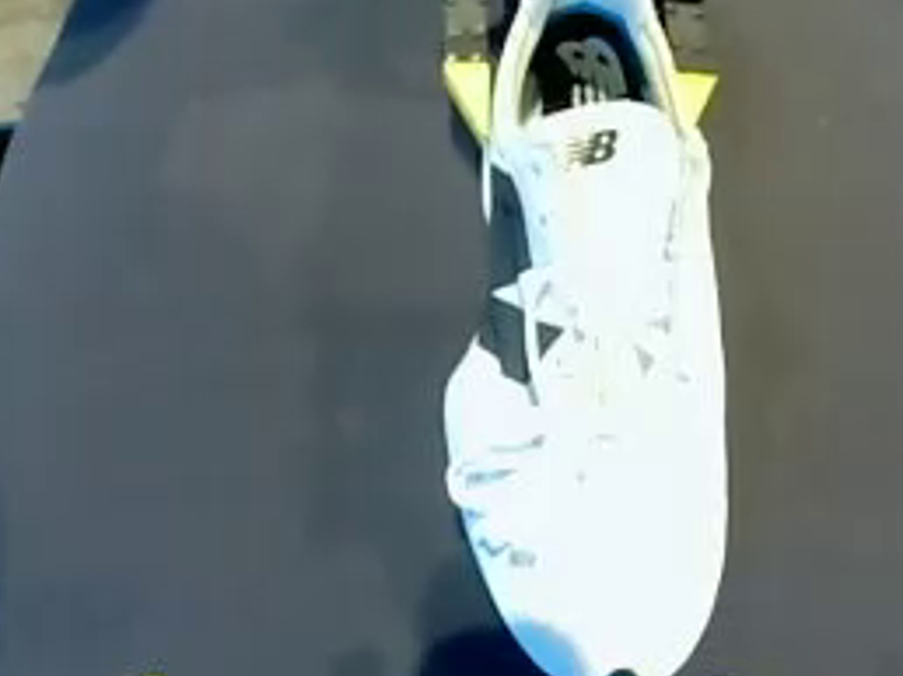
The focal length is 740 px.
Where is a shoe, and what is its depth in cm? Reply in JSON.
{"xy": [589, 380], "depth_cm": 24.0}
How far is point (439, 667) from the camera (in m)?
0.299
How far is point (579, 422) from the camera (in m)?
0.239
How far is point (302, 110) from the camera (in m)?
0.373
